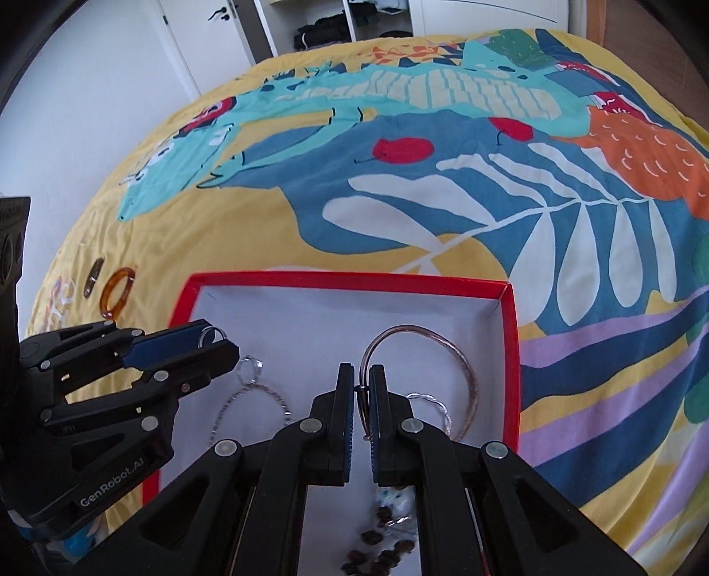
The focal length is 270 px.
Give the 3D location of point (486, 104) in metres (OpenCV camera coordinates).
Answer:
(0.171, -0.269, 0.271)

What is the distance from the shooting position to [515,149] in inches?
8.53

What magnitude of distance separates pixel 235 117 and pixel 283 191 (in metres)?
0.378

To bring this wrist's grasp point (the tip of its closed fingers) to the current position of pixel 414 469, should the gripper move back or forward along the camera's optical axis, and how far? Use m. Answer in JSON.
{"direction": "back", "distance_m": 0.063}

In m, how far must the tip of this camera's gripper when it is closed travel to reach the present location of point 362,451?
0.046

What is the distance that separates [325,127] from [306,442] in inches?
13.50

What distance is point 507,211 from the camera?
0.177 meters

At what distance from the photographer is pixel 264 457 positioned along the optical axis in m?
0.066

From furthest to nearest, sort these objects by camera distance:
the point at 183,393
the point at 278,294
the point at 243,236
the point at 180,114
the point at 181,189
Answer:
1. the point at 180,114
2. the point at 181,189
3. the point at 243,236
4. the point at 278,294
5. the point at 183,393

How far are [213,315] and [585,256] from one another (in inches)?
11.21

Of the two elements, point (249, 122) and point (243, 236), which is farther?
point (249, 122)

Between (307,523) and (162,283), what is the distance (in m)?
0.254

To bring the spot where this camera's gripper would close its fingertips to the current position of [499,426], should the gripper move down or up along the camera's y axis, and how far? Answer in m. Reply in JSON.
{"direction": "down", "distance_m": 0.024}

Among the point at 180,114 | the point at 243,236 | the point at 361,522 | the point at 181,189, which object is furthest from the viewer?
the point at 180,114

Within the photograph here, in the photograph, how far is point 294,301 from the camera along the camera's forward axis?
0.566ft

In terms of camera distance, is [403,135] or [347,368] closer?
[347,368]

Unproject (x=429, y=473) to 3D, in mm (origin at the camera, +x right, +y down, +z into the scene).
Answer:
(17, 43, 58)

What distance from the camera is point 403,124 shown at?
267 millimetres

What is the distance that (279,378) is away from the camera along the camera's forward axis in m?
0.162

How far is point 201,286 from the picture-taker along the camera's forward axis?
0.172m

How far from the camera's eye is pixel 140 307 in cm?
22.6

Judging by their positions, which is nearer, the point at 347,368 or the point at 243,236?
the point at 347,368

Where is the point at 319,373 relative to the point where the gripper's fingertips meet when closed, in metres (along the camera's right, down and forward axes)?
(-0.026, 0.006, 0.030)

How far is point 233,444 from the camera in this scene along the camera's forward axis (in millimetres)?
66

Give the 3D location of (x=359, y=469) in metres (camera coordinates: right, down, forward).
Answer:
(-0.001, 0.092, 0.130)

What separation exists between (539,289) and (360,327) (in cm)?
12.1

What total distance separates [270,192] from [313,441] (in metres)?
0.228
